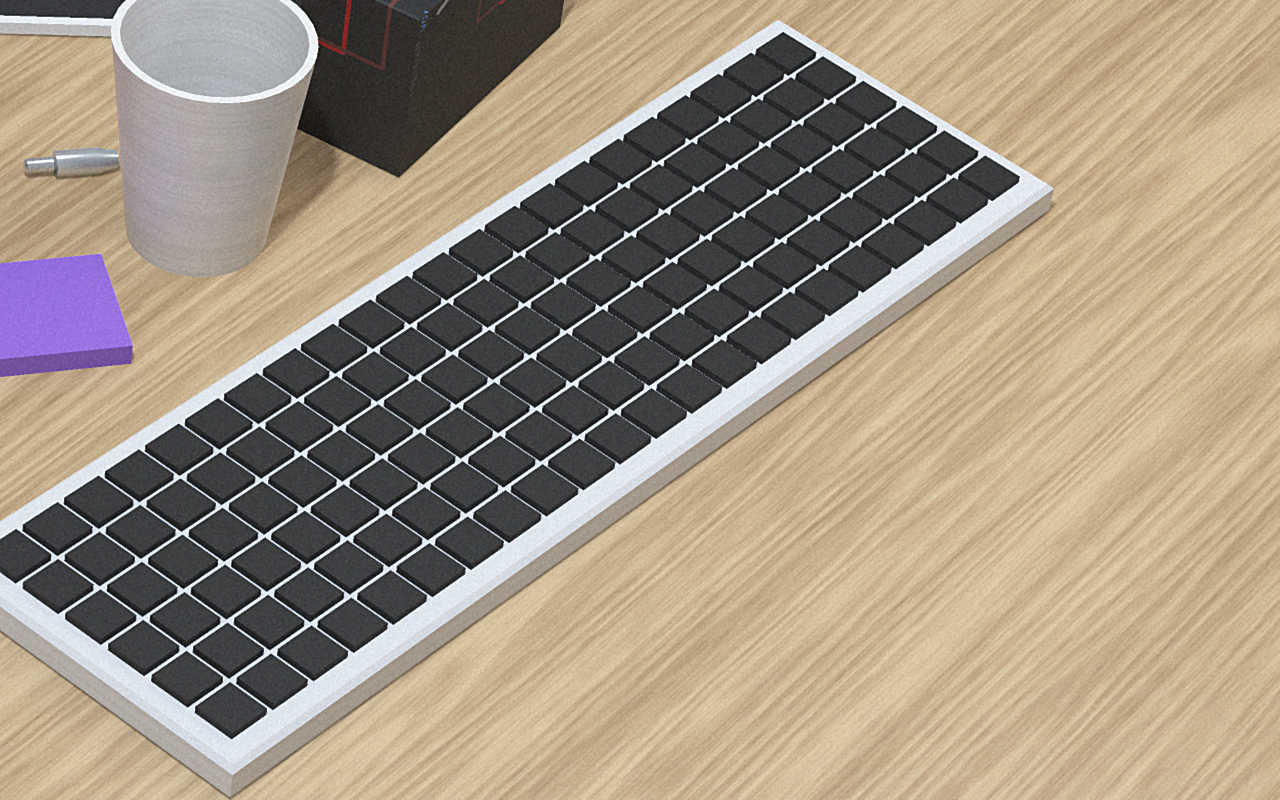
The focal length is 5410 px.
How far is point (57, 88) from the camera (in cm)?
194.5
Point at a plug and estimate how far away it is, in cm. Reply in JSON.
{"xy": [74, 162], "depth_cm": 190.2}
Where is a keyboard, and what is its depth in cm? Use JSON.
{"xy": [495, 402], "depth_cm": 182.2}
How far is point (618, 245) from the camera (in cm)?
189.3
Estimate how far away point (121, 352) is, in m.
1.834
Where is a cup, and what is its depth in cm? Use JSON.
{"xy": [207, 124], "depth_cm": 182.0}
